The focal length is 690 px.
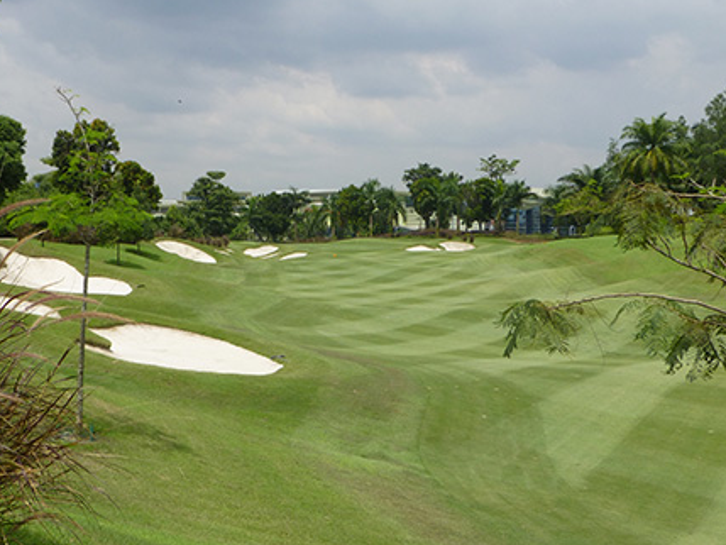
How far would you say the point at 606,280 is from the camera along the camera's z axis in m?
39.2

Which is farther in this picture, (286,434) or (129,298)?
(129,298)

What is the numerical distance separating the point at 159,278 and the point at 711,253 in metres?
28.4

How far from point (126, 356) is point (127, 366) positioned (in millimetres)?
1783

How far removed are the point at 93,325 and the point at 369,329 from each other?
45.6 ft

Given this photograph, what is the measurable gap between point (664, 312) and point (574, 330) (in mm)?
1150

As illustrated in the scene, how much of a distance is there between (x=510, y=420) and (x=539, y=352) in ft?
31.4

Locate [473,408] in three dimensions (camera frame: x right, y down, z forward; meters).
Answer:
(2.78, 3.47, 17.64)

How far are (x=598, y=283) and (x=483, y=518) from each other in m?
29.7

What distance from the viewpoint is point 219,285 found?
115 ft

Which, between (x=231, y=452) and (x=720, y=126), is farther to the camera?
(x=720, y=126)

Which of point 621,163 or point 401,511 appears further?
point 621,163

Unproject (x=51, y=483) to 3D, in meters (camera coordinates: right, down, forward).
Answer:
(-1.73, 1.17, 3.70)

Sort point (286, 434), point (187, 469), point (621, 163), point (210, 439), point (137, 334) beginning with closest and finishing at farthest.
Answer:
point (187, 469) < point (210, 439) < point (286, 434) < point (137, 334) < point (621, 163)

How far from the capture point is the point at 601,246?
45581mm

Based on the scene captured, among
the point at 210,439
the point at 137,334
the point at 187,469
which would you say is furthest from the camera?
the point at 137,334

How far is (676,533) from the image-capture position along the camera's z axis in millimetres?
11556

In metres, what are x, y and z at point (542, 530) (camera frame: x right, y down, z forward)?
(2.90, 4.19, 11.31)

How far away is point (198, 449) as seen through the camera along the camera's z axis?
11.0m

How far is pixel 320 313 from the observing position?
32.3m

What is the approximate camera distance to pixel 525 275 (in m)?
40.5

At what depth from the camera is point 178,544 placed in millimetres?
6798

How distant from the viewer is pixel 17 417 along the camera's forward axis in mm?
3836
